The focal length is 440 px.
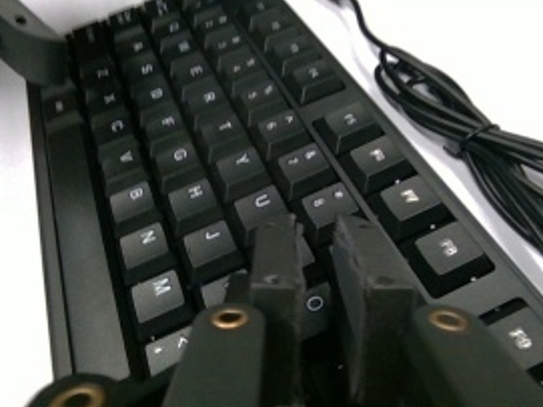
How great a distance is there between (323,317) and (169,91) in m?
0.124

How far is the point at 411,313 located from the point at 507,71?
160 millimetres

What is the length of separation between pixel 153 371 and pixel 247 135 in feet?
0.303

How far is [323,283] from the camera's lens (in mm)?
97

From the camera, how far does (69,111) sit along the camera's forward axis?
0.602 feet

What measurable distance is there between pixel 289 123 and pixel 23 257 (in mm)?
111

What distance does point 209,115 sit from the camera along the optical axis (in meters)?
0.167

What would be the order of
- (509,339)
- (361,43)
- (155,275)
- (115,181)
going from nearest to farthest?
(509,339), (155,275), (115,181), (361,43)

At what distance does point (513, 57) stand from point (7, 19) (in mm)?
195

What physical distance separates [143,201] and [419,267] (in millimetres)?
91

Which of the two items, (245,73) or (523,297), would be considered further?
(245,73)

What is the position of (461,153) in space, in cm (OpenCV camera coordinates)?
(6.9, -1.8, 16.0)

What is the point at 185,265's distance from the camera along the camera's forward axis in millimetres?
135

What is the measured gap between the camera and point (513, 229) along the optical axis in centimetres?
14.2

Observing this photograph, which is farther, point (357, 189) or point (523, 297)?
point (357, 189)

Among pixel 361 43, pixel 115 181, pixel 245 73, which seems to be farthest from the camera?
pixel 361 43

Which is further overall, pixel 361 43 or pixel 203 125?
pixel 361 43

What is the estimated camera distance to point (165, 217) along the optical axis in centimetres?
14.8

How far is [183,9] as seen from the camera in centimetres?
21.8

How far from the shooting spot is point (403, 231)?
0.126 m

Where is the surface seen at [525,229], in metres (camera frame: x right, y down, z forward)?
(0.081, 0.008, 0.138)

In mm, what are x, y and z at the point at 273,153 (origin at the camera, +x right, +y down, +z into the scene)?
(1, -17, 152)

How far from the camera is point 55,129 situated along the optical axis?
0.179 m
